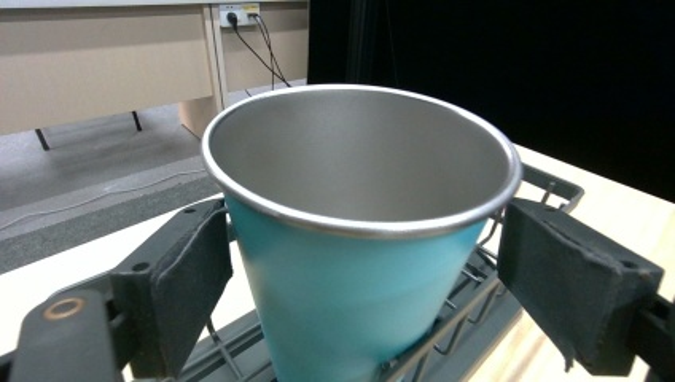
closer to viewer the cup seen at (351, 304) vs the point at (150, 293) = point at (150, 293)
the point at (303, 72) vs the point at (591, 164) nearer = point at (591, 164)
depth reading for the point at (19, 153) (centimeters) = 164
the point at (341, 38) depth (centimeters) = 130
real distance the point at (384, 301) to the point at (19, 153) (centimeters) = 219
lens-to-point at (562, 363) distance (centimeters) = 22
